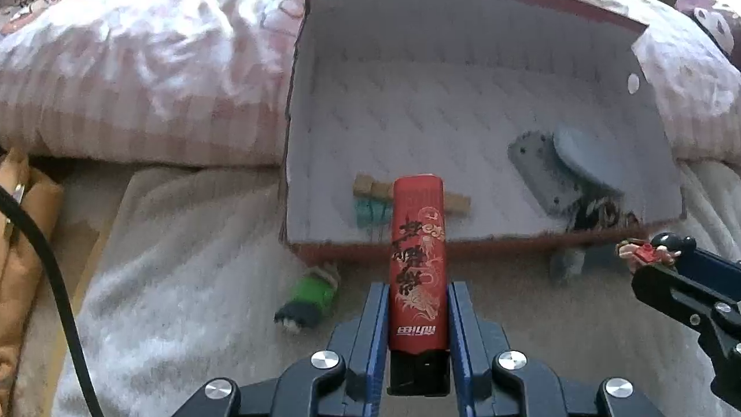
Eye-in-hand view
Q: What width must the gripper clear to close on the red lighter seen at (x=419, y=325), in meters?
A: 0.019 meters
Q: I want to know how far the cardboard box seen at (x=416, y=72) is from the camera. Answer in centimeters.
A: 27.3 centimeters
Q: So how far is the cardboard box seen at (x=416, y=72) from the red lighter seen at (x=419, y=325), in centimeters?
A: 21.9 centimeters
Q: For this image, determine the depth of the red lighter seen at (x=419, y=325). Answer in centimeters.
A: 10.7 centimeters
